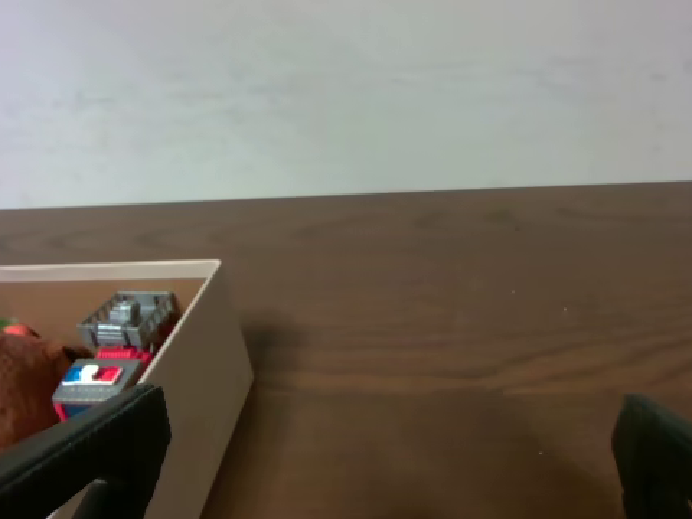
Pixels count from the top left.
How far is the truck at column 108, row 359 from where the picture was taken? The depth is 27.1 cm.
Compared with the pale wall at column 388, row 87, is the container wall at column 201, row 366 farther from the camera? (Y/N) N
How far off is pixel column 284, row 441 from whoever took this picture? That's 29.6 cm.
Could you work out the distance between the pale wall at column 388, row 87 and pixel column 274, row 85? Looks like 13.5 cm.
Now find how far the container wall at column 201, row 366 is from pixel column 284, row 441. Roughly 7.6 cm in a straight line.
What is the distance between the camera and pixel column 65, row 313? About 32.7 cm from the camera.
